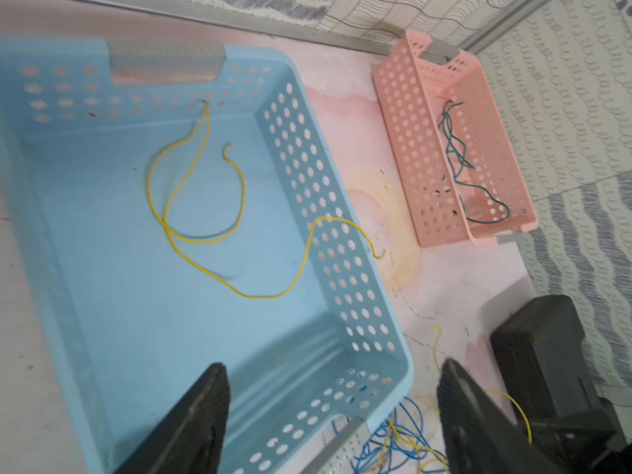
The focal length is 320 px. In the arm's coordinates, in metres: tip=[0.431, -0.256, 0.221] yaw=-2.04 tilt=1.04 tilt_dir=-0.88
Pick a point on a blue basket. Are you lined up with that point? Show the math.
Blue basket: pixel (140, 320)
Where the gripper would land if lowered straight down: (189, 367)
Gap right in the picture ~ -0.040 m
Gap up in the picture ~ 0.030 m
Picture right, in the arm's axes = (cos(yaw), sin(yaw)) = (cos(-2.04), sin(-2.04)) = (-0.452, -0.892)
Picture up, in the arm's axes = (-sin(yaw), cos(yaw)) = (0.892, -0.452)
Move = gap right * picture right + gap up * picture up = -0.040 * (-0.452, -0.892) + 0.030 * (0.892, -0.452) = (0.045, 0.022) m
Goal = tip + move = (0.431, -0.256) + (0.045, 0.022) = (0.476, -0.234) m
Length of the move = sqrt(0.045**2 + 0.022**2) = 0.050 m
Lined up (within 0.02 m)? 0.050 >= 0.02, so no
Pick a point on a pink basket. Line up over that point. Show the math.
Pink basket: pixel (416, 85)
Where the gripper would land if lowered straight down: (189, 367)
Gap right in the picture ~ 0.216 m
Gap up in the picture ~ 0.319 m
Picture right, in the arm's axes = (cos(yaw), sin(yaw)) = (cos(-2.04), sin(-2.04)) = (-0.452, -0.892)
Picture up, in the arm's axes = (-sin(yaw), cos(yaw)) = (0.892, -0.452)
Move = gap right * picture right + gap up * picture up = 0.216 * (-0.452, -0.892) + 0.319 * (0.892, -0.452) = (0.187, -0.337) m
Goal = tip + move = (0.431, -0.256) + (0.187, -0.337) = (0.618, -0.593) m
Length of the move = sqrt(0.187**2 + (-0.337)**2) = 0.385 m
Lined up already (within 0.02 m)? 0.385 >= 0.02, so no
